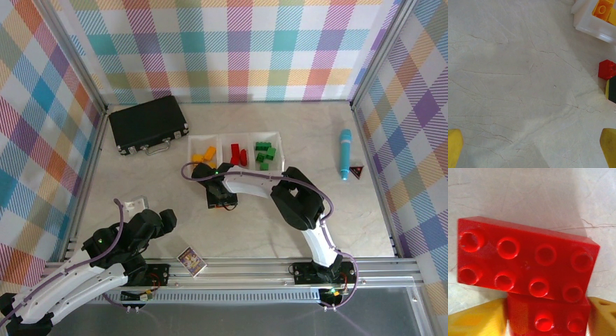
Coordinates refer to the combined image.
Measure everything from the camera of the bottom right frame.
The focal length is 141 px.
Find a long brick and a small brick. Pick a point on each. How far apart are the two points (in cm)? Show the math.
Long brick: at (524, 259), depth ≈ 6.2 cm
Small brick: at (546, 305), depth ≈ 7.0 cm
Offset in the image plane ≈ 2.5 cm
Depth offset = 7.0 - 6.2 = 0.8 cm
Distance = √(offset in the image plane² + depth offset²) = √(2.5² + 0.8²) = 2.6 cm
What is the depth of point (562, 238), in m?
0.062
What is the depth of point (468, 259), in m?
0.063
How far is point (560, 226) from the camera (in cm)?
7.8
